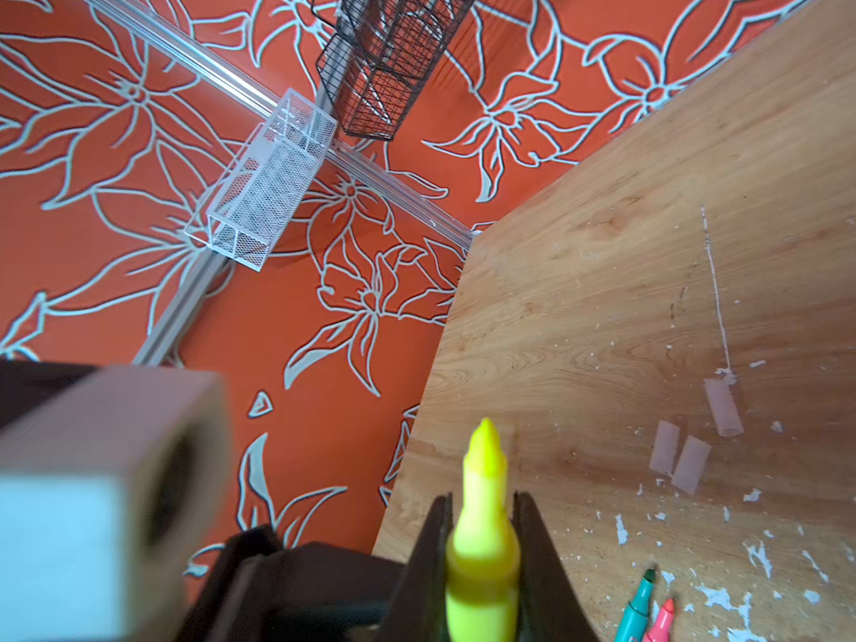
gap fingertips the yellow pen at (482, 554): 2.5 cm.
